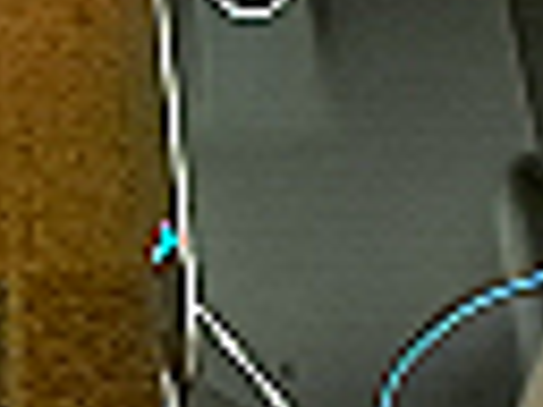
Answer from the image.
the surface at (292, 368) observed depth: 43.8 cm
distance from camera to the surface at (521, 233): 46.1 cm
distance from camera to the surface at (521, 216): 46.2 cm
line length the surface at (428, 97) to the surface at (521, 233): 10.3 cm
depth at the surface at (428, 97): 47.2 cm
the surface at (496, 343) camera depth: 44.4 cm
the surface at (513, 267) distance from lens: 45.5 cm
